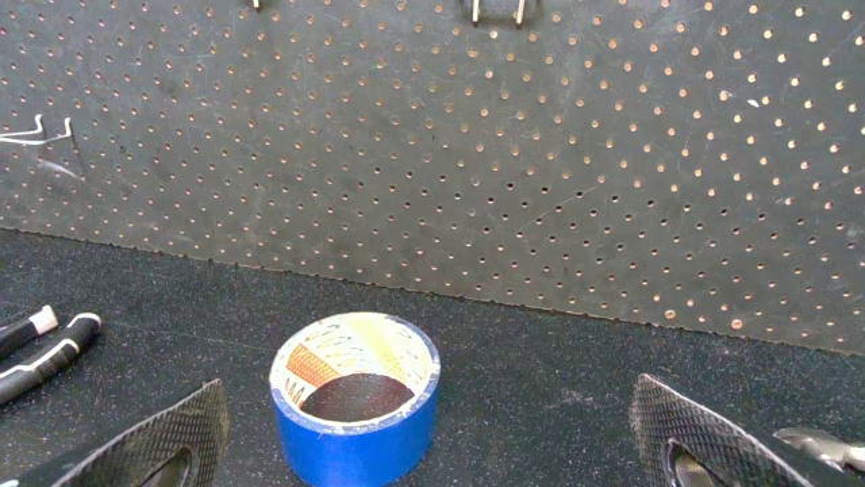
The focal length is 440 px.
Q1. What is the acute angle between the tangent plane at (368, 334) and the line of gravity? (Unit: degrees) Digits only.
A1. 3

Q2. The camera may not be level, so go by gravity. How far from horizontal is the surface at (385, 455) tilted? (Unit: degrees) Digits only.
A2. 89

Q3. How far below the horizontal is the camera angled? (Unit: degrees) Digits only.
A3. 30

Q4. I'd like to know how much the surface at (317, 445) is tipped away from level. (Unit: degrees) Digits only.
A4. 89

